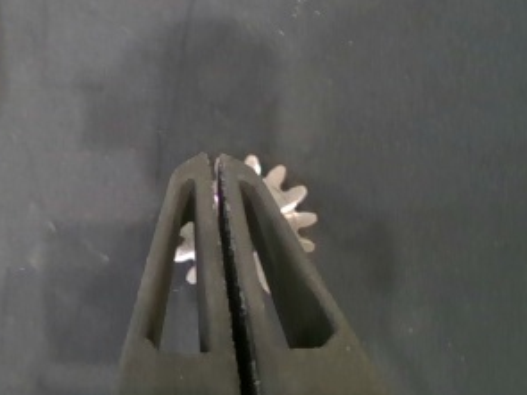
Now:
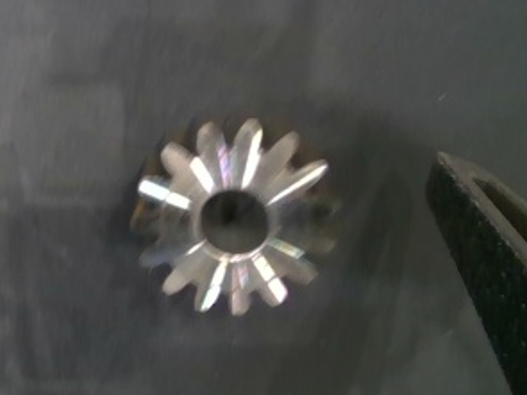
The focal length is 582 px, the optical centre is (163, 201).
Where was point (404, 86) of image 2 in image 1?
[367, 134]
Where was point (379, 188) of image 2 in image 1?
[350, 211]
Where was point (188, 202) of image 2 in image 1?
hidden
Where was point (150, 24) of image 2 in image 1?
[180, 85]
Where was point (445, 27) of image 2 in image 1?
[395, 92]
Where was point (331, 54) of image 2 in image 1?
[312, 110]
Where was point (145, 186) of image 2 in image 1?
hidden
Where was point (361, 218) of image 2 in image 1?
[338, 235]
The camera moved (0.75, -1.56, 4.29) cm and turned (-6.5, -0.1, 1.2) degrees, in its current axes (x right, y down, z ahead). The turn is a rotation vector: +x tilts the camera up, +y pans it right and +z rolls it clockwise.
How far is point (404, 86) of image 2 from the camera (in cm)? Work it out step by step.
In image 1: (367, 134)
Lens distortion: small
With the camera's turn undone = (367, 134) rotated by (6.5, 0.1, -1.2) degrees = (370, 61)
Parallax in x = 370 - 404 = -34 px
Pixels from centre = 370 - 163 = 207 px
Depth = (focal length * move right - pixels from centre * move ahead) / parallax = (582 * 0.75 - 207 * 4.29) / (-34) = (436.5 - 888.03) / (-34) = -451.53 / (-34) = 13.3 cm
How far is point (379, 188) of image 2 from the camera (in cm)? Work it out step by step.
In image 1: (350, 211)
Lens distortion: small
With the camera's turn undone = (350, 211) rotated by (6.5, 0.1, -1.2) degrees = (352, 141)
Parallax in y = 141 - 188 = -47 px
Pixels from centre = 141 - 201 = -60 px
Depth = (focal length * move down - pixels from centre * move ahead) / parallax = (582 * (-1.56) - (-60) * 4.29) / (-47) = (-907.92 - (-257.4)) / (-47) = -650.52 / (-47) = 13.8 cm
